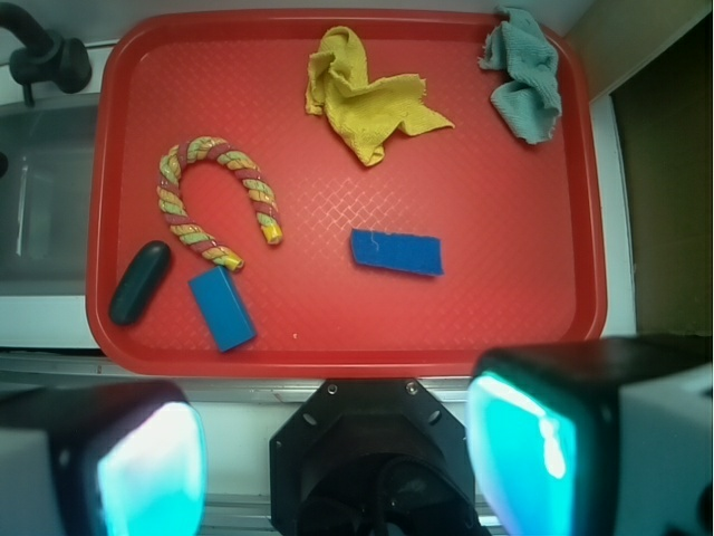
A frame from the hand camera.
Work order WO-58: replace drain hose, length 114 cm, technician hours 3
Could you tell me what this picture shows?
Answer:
A robot gripper is positioned over a red tray holding two crumpled cloths, a striped curved object, two blue rectangular pieces and a dark rounded object.
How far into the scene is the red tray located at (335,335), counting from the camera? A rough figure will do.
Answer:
The z-distance from the camera to the red tray located at (335,335) is 11 inches.
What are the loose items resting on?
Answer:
They are resting on a red tray with a textured surface.
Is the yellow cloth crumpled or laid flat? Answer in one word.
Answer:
Crumpled
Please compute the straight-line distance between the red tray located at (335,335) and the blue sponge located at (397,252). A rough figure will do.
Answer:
The segment joining the red tray located at (335,335) and the blue sponge located at (397,252) has a length of 3 inches.
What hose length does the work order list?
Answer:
114 cm
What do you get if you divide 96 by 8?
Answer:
Dividing 96 by 8 gives 12.
